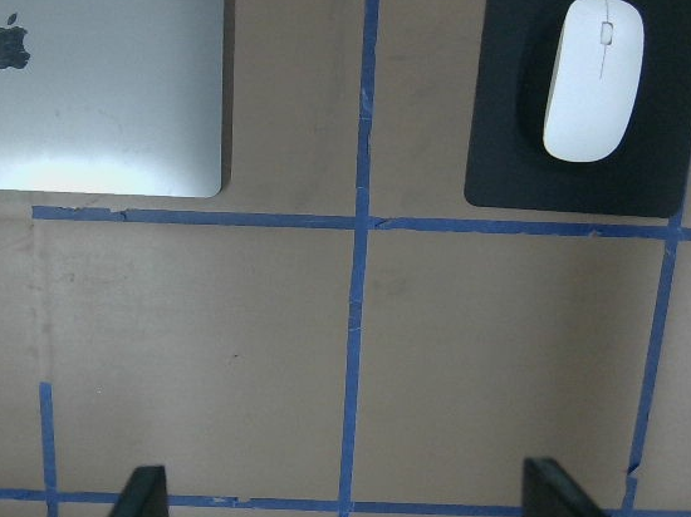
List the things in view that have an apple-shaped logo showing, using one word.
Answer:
Laptop
How far must you still advance to be level with the mouse seen at (594, 79)?
Answer:
about 25.3 cm
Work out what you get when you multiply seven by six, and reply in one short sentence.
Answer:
Seven multiplied by six is forty-two.
How far left or right of the fingertips is the mouse seen at (594, 79)?
Answer:
right 19.1 cm
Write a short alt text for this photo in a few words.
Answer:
Laptop and mouse on a blue-taped surface
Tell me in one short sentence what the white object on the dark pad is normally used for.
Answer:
It is normally used to move a pointer and click on things on a computer screen.
